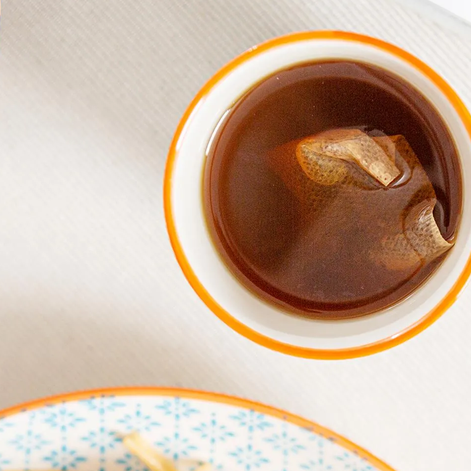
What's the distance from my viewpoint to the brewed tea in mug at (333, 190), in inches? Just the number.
13.6

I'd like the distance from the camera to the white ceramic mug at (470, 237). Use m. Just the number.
0.320

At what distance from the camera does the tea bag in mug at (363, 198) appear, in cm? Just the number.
34.6

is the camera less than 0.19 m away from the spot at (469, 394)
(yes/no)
no

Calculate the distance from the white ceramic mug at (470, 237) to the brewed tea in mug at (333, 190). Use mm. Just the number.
48

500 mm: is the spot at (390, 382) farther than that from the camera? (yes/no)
no

